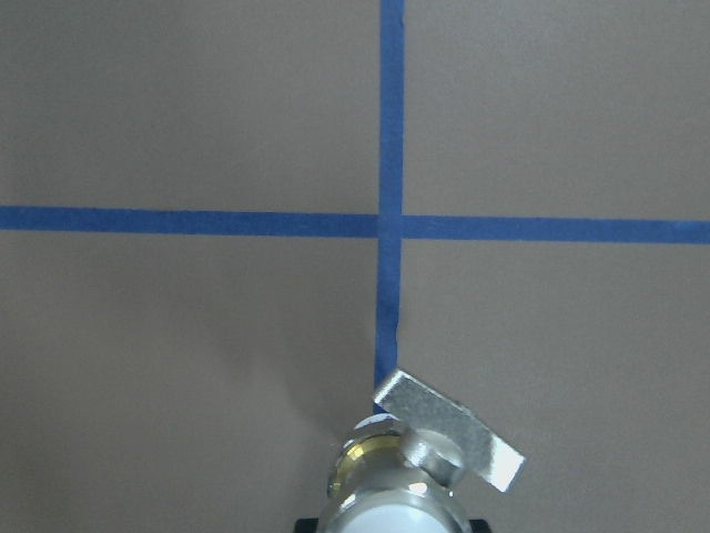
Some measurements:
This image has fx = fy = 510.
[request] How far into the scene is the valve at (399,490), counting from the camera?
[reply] around 5.8 in
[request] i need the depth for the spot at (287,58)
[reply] around 8.2 in
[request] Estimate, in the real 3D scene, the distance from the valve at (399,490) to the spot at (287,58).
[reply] around 6.5 in
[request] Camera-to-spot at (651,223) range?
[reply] around 8.6 in
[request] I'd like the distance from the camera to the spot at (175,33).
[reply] around 8.1 in
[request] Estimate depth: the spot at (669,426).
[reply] around 8.9 in
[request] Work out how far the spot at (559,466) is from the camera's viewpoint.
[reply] around 8.9 in
